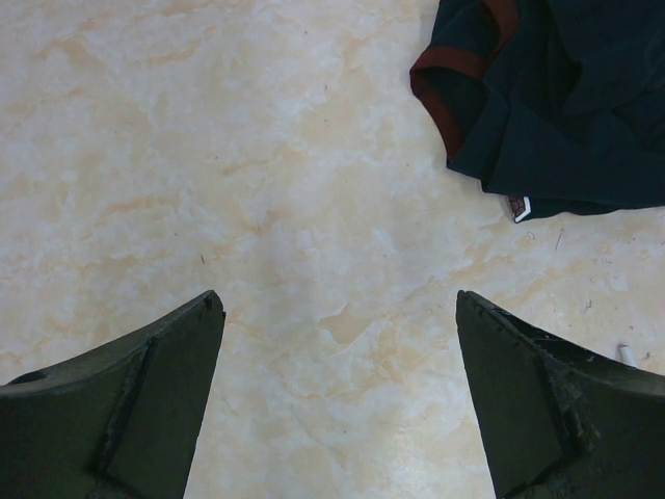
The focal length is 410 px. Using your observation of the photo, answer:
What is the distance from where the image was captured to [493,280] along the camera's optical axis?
1.059 ft

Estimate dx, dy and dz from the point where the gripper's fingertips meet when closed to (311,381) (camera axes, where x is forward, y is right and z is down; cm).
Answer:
(17.6, -2.2, 8.6)

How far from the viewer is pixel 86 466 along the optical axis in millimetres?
71

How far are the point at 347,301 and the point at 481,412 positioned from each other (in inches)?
8.35

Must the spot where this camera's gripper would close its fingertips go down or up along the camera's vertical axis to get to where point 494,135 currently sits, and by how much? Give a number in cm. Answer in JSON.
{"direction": "up", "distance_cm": 10.3}

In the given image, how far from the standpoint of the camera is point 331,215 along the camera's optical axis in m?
0.345

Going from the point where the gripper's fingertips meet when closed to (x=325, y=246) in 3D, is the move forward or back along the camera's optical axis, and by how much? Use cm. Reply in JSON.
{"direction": "forward", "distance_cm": 19.2}

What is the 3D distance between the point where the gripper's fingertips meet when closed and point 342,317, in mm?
185

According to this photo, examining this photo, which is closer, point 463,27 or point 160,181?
point 463,27

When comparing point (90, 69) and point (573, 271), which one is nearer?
point (573, 271)

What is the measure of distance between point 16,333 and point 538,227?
1.510ft

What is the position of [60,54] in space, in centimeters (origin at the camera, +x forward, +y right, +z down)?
(40.1, -27.7, -19.5)

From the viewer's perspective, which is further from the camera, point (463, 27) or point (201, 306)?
point (463, 27)

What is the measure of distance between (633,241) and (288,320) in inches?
11.08

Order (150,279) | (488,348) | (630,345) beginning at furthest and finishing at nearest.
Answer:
(150,279), (630,345), (488,348)

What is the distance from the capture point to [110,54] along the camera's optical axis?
39.5 centimetres

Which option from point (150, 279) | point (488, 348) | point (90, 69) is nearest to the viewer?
point (488, 348)

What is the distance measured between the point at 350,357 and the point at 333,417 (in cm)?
4.9

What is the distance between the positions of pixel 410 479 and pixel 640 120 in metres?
0.324

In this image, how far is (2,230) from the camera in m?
0.377

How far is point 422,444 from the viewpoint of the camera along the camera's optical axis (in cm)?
30.9

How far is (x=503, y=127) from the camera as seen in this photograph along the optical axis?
29.6 cm

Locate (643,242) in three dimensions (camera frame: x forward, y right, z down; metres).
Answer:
(0.315, 0.240, -0.006)

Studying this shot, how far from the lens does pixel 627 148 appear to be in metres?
0.289

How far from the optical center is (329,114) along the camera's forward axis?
36.0 cm

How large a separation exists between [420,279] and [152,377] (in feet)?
0.852

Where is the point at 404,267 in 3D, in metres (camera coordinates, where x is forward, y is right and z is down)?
(0.332, 0.055, 0.014)
